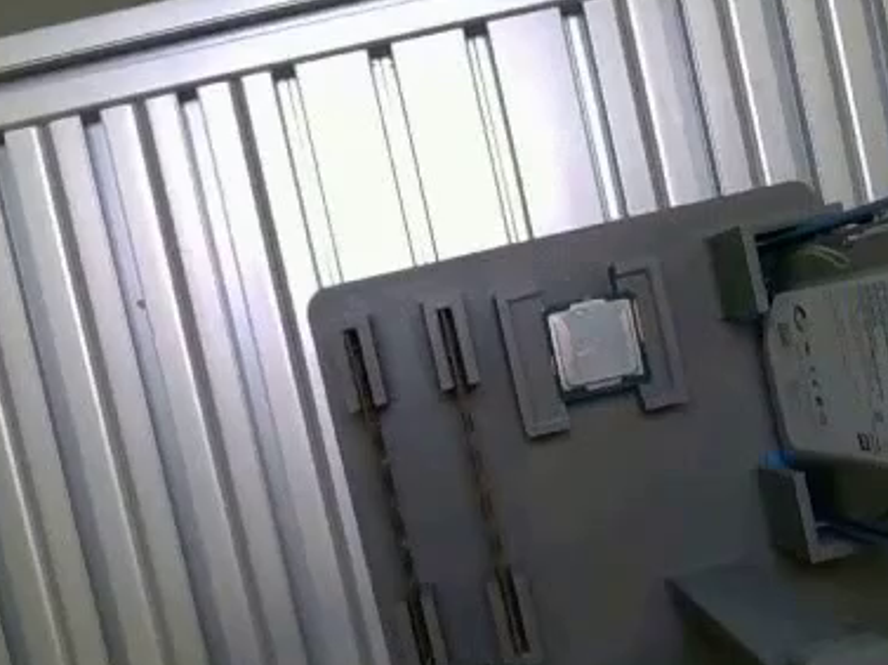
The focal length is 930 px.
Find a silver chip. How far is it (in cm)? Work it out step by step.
Position in the image: (594, 336)
Edges: (588, 300), (604, 388)
Span in pixels = √((604 - 588)² + (388 - 300)²) = 89 px
Actual span ≈ 3.4 cm
Distance = focal length · actual span / span in pixels = 930 · 3.4 / 89 = 35.5 cm
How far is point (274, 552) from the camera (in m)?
0.375
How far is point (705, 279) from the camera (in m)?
0.366
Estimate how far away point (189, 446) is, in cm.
37.4
